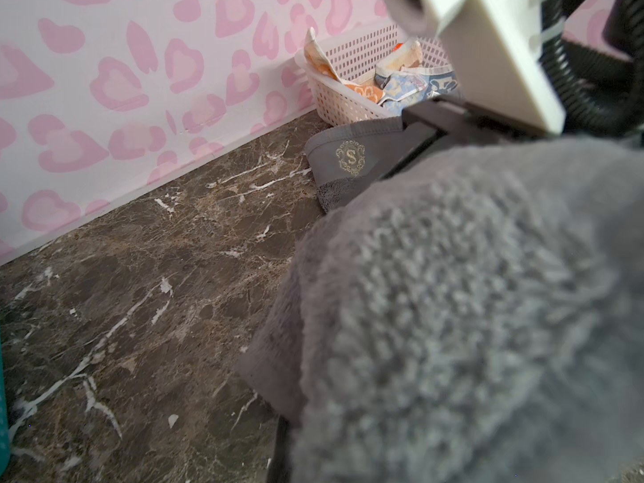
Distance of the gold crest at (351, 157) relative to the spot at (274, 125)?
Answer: The distance separating the spot at (274, 125) and the gold crest at (351, 157) is roughly 20.9 centimetres.
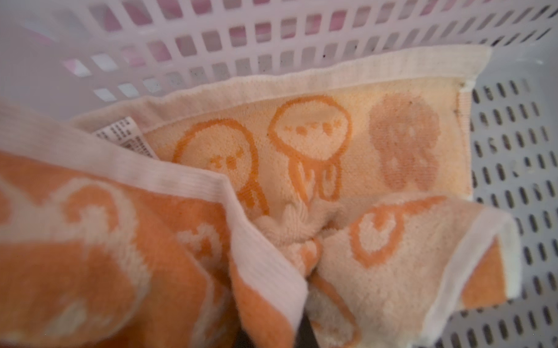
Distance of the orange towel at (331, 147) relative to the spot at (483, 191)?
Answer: The distance separating the spot at (483, 191) and the orange towel at (331, 147) is roughly 9.7 centimetres.
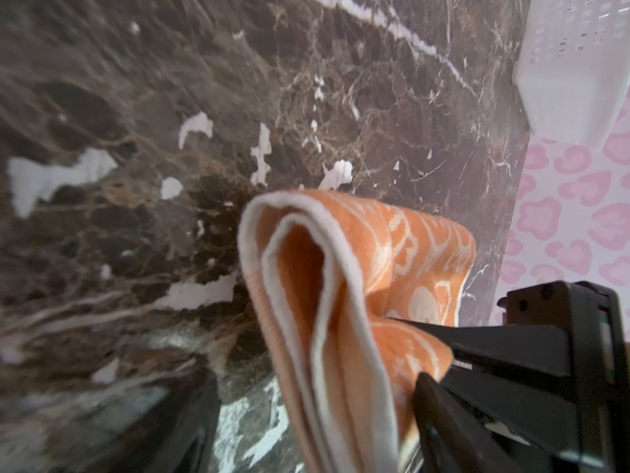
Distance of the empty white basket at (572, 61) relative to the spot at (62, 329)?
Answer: The distance separating the spot at (62, 329) and the empty white basket at (572, 61) is roughly 46.5 centimetres.
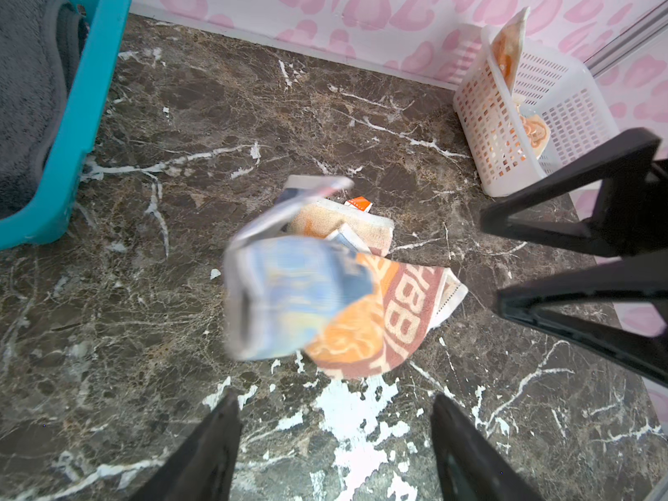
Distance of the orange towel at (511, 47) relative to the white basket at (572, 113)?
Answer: The distance separating the white basket at (572, 113) and the orange towel at (511, 47) is roughly 33.6 centimetres.
